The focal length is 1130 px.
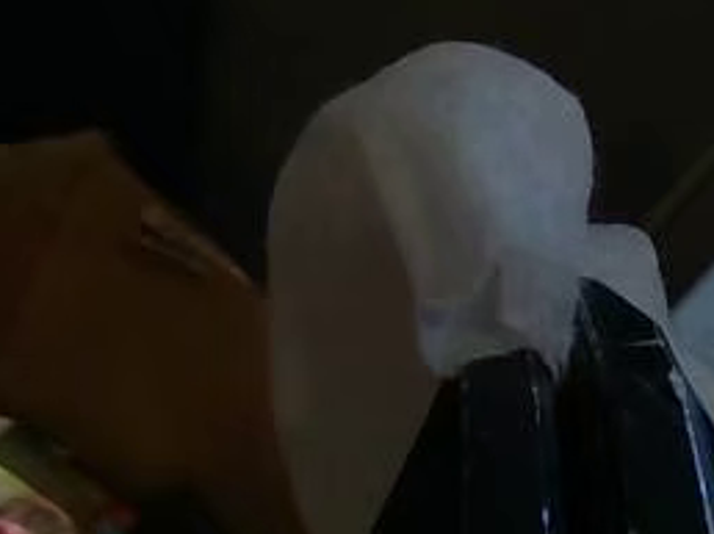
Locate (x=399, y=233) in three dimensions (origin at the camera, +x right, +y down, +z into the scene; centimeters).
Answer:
(0.4, -0.3, 10.6)

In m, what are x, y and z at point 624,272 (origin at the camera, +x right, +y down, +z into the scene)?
(0.027, 0.001, 0.113)

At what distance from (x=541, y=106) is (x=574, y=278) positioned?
25mm

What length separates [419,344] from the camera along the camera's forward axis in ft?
0.333

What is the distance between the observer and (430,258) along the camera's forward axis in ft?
0.332

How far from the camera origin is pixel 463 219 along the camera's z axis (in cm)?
10.1

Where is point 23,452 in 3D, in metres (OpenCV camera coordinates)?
(-0.142, 0.079, 0.508)

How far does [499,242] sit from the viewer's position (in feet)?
0.325

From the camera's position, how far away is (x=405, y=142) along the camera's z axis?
0.110 m

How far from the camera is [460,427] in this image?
0.271 feet

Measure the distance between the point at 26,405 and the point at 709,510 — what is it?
0.502m

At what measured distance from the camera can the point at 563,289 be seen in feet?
0.319

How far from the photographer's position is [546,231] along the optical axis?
102 mm

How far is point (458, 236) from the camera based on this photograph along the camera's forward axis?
0.330 feet

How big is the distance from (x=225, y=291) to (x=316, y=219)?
0.379 meters
